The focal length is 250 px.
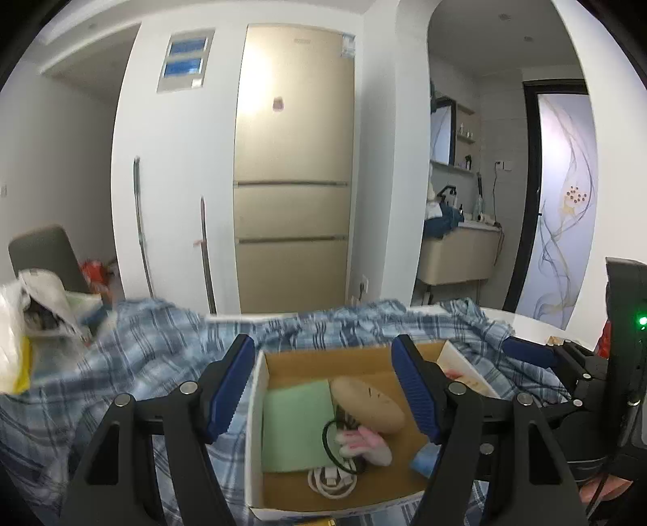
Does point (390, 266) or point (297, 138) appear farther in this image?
point (390, 266)

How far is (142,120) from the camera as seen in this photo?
3.426 ft

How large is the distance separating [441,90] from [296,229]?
69.29 inches

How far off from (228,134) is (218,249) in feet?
2.39

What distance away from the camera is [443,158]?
177.2 cm

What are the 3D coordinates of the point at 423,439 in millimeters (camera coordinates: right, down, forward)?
(99, 165, 191)

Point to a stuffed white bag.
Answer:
(24, 324)

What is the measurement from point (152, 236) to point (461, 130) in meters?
2.50

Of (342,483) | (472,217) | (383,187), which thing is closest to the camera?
(342,483)

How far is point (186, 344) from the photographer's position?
0.31 meters

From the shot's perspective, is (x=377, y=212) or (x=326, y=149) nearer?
(x=326, y=149)

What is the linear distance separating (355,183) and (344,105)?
27.62 inches

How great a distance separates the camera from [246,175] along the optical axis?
0.94 metres

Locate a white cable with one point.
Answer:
[332,482]

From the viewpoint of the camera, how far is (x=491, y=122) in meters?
1.54

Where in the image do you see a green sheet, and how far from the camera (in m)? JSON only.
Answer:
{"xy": [295, 425], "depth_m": 0.196}

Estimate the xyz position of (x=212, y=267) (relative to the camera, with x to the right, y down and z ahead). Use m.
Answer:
(-0.722, -0.038, 1.504)

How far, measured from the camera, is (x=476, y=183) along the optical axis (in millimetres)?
1840

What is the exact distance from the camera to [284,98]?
0.86 meters

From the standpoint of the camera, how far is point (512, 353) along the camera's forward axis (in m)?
0.17
